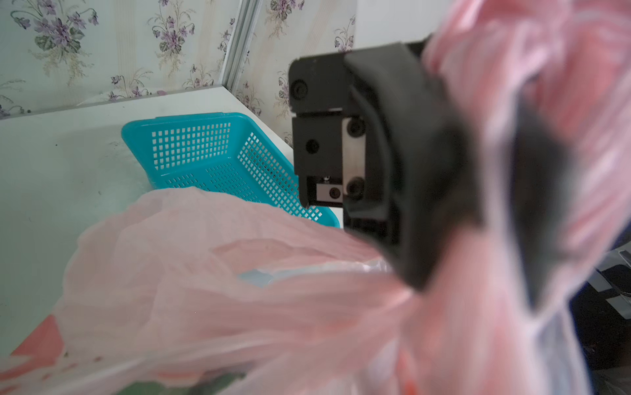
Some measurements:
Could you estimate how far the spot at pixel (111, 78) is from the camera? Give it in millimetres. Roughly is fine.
497
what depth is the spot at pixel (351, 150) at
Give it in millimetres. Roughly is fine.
95
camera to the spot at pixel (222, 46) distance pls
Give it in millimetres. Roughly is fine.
703
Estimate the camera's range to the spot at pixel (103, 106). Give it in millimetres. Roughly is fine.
474
